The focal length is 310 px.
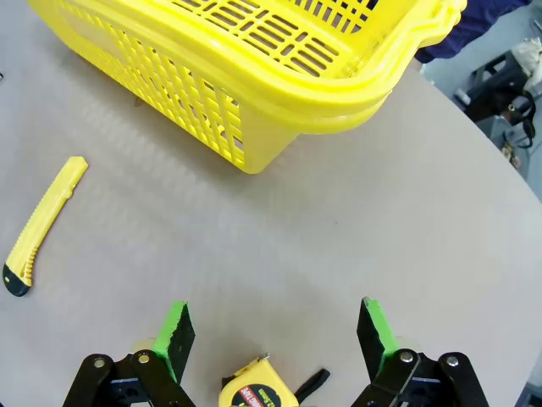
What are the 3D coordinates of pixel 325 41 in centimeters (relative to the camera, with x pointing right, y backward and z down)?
(6.2, -28.2, -17.8)

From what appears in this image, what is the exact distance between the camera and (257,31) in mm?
281

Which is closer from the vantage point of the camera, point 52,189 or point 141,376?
point 141,376

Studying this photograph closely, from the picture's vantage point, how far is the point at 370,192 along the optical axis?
0.844ft

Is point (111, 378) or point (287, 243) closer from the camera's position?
point (111, 378)

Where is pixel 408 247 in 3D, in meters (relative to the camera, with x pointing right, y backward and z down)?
(0.125, -0.249, 0.030)

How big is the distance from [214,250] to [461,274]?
227 millimetres

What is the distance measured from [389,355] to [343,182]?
0.186 metres

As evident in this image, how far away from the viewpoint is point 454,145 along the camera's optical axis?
265 mm

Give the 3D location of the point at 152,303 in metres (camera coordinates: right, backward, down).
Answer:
(-0.097, -0.244, 0.077)

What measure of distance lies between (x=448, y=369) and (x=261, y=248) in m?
0.187

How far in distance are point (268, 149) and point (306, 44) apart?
0.168 m

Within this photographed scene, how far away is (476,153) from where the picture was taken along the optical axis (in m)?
0.263

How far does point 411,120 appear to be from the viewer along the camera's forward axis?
10.57 inches

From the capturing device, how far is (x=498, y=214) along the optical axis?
25.3 centimetres

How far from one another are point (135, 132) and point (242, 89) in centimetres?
19.3

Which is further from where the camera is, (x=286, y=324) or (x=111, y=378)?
(x=286, y=324)

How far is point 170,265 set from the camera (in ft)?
0.819

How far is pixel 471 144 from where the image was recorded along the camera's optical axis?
0.869ft

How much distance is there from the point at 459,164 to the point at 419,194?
0.061 meters

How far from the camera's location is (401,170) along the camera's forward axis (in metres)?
0.260
